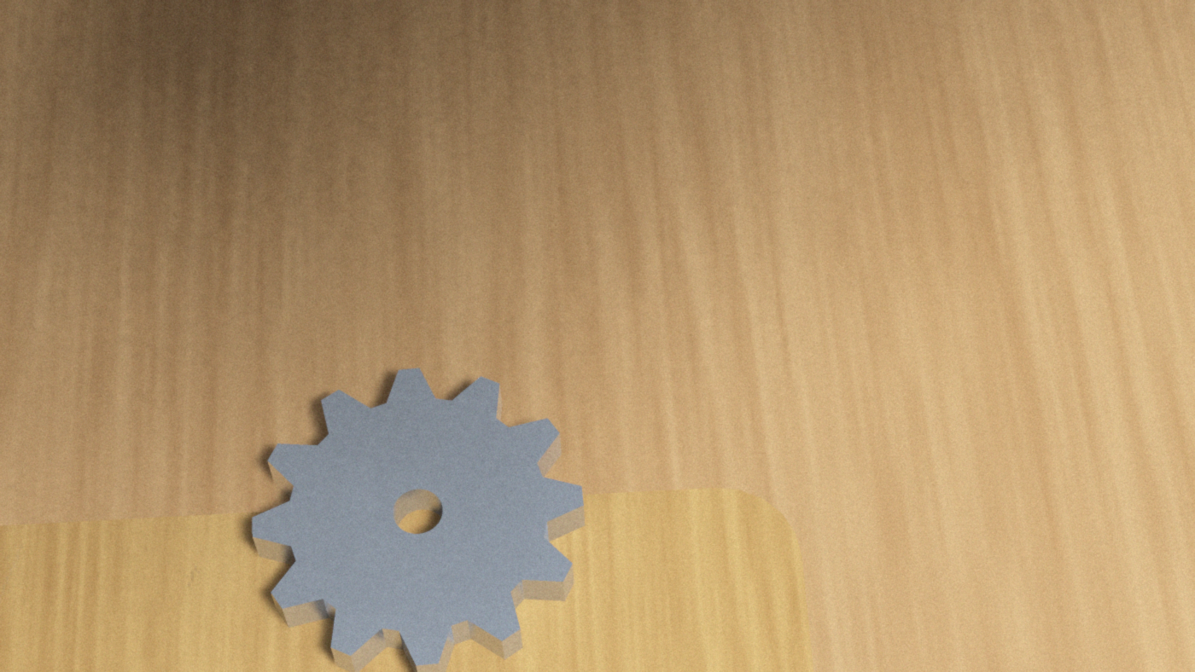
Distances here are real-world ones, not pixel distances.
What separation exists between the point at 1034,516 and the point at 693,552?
0.176 ft

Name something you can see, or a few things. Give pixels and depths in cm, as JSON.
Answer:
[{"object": "gear", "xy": [437, 565], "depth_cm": 35.6}]

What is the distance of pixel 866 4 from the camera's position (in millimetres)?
419

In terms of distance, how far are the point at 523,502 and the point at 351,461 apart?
0.03m

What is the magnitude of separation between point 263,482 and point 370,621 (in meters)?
0.03

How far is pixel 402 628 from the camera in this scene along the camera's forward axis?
35.1cm

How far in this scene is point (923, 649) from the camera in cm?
35.5

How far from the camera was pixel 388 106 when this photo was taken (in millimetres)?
410

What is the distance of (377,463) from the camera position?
365 mm

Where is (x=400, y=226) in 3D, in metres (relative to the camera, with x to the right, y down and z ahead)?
(-0.033, -0.019, 0.397)

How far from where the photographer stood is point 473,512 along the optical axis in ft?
1.18

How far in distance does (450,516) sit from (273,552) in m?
0.03

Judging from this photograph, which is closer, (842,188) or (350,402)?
(350,402)

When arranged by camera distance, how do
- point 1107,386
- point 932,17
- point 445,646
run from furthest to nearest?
point 932,17 > point 1107,386 > point 445,646

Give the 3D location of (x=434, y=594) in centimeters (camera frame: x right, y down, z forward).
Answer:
(-2.5, 3.9, 35.4)

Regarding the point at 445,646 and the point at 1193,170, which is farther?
the point at 1193,170

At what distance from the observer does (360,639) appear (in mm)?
350

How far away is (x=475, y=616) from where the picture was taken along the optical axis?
13.84 inches
